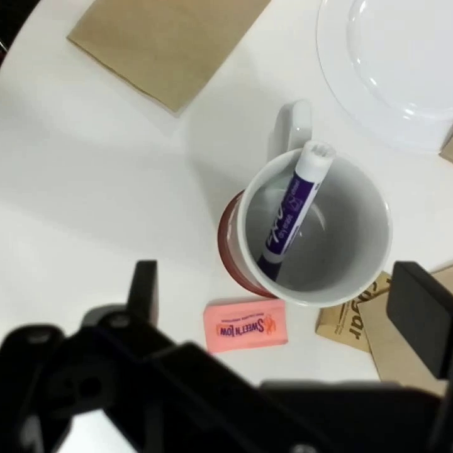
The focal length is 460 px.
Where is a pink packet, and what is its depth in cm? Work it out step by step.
Position in the image: (246, 326)
Edges: (205, 329), (285, 322)
Apparent span = sqrt((285 - 205)^2 + (329 - 322)^2) = 80 px
Real span: about 6.2 cm
Depth = focal length * real span / apparent span = 460 * 6.2 / 80 = 35.6 cm
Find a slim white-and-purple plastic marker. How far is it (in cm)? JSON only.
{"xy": [316, 159], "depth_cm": 25.6}
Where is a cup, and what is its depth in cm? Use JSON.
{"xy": [335, 258], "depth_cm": 32.3}
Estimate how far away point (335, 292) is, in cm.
28.5
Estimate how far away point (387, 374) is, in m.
0.357
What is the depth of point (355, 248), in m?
0.305
